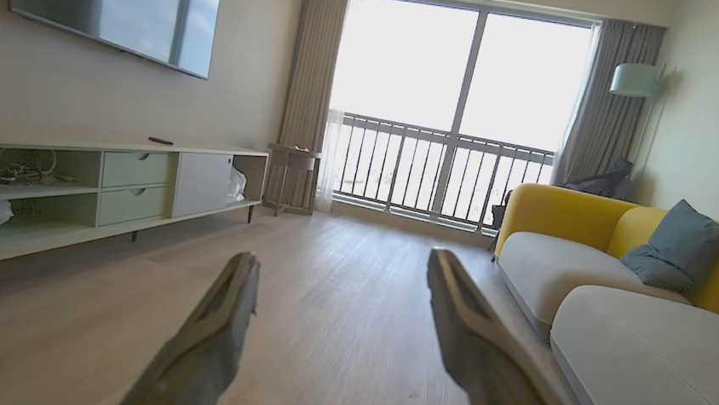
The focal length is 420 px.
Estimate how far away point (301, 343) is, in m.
1.35
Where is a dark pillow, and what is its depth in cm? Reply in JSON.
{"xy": [670, 262], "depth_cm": 154.6}
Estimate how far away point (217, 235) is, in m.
2.31
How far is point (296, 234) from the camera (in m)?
2.64
